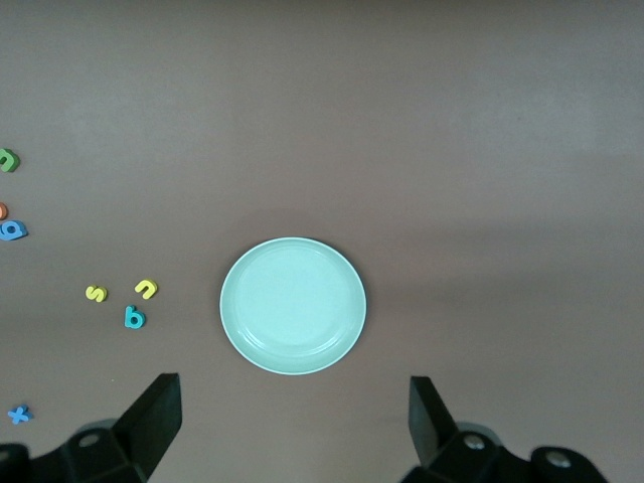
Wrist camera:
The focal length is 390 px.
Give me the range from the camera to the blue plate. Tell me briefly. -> From the lens, the blue plate is about 54.9 centimeters away.
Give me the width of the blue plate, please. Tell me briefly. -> In reality, the blue plate is 19.7 centimeters wide.
